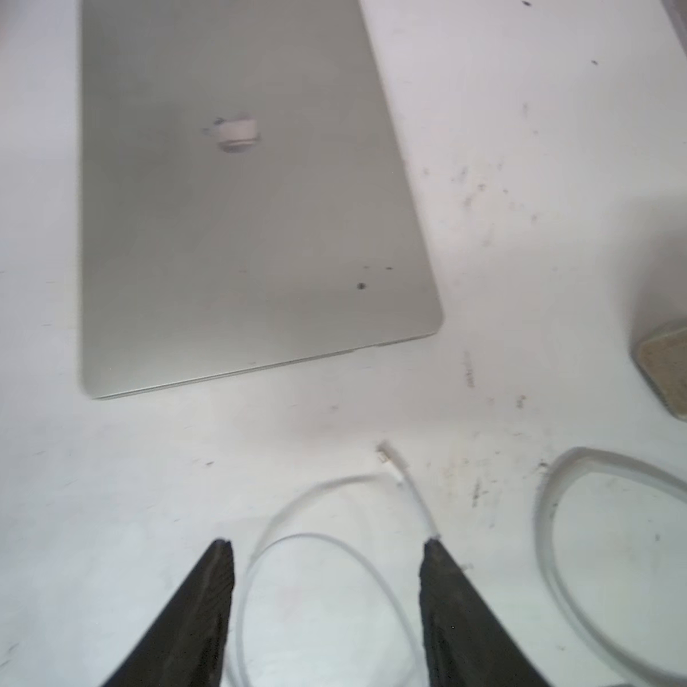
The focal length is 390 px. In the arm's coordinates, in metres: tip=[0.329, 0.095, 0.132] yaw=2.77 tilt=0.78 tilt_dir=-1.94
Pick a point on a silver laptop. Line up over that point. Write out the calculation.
Silver laptop: pixel (247, 209)
Spot straight below the gripper: (323, 515)
Error right in the image ≈ -0.049 m
Error up in the image ≈ 0.171 m
Image right, in the arm's axes = (cos(yaw), sin(yaw)) = (cos(2.77), sin(2.77)) = (-0.932, 0.363)
Image up, in the arm's axes = (-sin(yaw), cos(yaw)) = (-0.363, -0.932)
Move = error right × image right + error up × image up = -0.049 × (-0.932, 0.363) + 0.171 × (-0.363, -0.932) = (-0.016, -0.177) m
New position = tip + move = (0.329, 0.095) + (-0.016, -0.177) = (0.313, -0.082) m
Distance to move = √((-0.016)² + (-0.177)²) = 0.178 m
Already lined up (within 0.02 m)? 0.178 ≥ 0.02, so no
